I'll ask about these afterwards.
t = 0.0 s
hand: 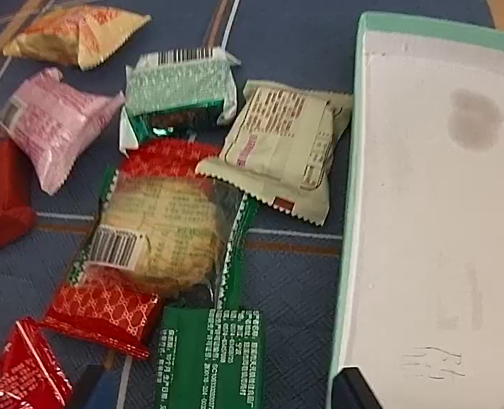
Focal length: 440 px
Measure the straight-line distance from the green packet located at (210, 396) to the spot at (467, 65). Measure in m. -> ~0.239 m
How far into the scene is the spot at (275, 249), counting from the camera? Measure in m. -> ~0.200 m
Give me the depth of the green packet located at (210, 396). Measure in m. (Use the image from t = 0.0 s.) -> ~0.145 m
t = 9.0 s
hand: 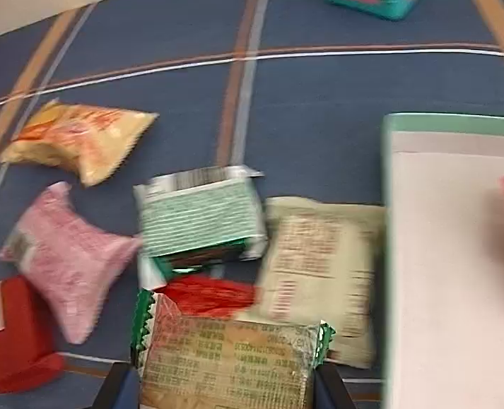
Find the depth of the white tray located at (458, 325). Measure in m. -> ~0.187 m
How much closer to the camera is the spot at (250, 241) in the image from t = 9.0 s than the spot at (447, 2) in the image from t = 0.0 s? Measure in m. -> 0.063 m
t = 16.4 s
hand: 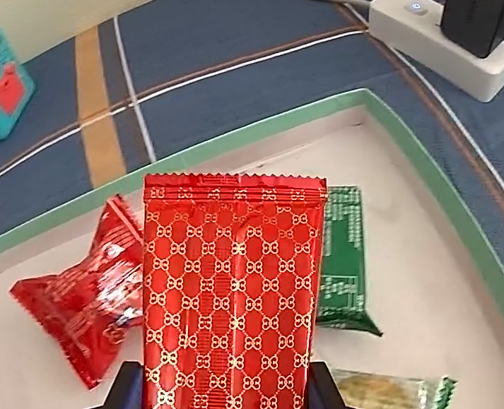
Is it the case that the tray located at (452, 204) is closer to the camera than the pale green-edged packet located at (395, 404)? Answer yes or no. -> no
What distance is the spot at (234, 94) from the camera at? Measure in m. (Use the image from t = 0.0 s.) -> ~0.236 m
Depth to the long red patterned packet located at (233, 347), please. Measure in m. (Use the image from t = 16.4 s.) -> ~0.110 m
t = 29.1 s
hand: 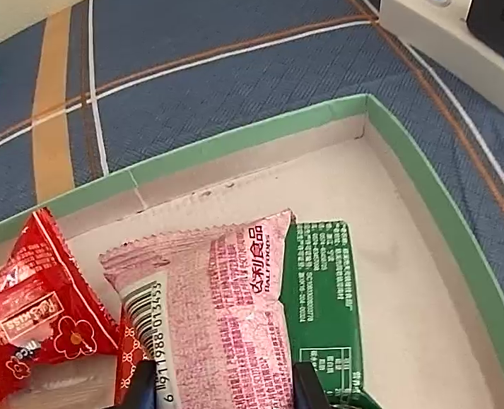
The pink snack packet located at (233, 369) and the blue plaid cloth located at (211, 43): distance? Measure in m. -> ~0.230 m
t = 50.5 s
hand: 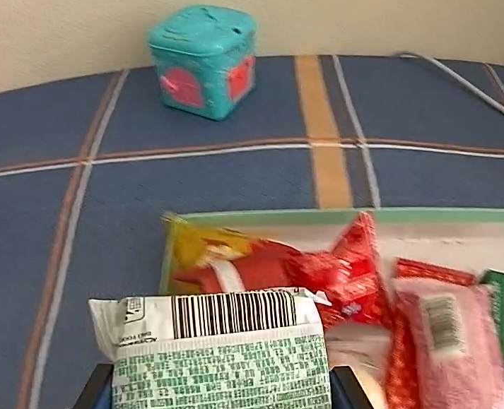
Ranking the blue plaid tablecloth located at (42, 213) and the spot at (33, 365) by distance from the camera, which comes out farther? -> the blue plaid tablecloth located at (42, 213)
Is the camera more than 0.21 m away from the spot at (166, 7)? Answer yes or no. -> yes
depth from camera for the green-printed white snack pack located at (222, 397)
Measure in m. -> ~0.097 m
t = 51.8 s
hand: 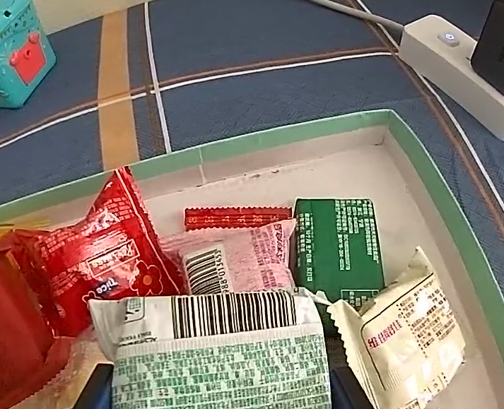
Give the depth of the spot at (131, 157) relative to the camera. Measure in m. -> ~0.281 m
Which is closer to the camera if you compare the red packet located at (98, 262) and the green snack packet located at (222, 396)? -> the green snack packet
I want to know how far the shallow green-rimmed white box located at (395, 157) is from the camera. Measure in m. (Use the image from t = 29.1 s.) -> ~0.198 m
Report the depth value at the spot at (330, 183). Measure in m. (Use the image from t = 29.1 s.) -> ~0.210 m
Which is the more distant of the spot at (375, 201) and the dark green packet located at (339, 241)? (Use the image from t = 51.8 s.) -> the spot at (375, 201)
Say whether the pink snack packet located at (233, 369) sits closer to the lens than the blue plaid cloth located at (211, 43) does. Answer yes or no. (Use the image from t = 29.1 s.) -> yes
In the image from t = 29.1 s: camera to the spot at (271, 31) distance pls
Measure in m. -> ~0.275 m
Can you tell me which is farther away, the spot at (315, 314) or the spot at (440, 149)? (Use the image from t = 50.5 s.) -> the spot at (440, 149)
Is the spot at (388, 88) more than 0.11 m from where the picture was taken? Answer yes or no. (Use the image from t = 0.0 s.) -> yes
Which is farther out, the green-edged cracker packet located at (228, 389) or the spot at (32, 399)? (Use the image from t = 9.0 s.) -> the spot at (32, 399)
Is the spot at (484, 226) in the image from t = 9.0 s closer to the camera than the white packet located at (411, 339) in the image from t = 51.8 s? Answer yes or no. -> no
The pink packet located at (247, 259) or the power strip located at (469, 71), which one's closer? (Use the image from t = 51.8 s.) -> the pink packet
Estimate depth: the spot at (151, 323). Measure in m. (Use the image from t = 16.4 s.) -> ~0.111 m
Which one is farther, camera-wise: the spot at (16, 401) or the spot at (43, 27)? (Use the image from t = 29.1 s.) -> the spot at (43, 27)
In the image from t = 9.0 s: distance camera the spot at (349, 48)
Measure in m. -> ~0.301 m
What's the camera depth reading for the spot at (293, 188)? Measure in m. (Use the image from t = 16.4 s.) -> ~0.125 m
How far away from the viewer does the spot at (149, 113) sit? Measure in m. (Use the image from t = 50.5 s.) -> ~0.411 m
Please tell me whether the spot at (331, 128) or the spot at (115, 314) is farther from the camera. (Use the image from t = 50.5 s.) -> the spot at (331, 128)
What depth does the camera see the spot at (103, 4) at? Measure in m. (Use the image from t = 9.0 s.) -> ~0.429 m
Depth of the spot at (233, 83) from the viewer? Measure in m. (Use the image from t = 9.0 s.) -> ~0.303 m
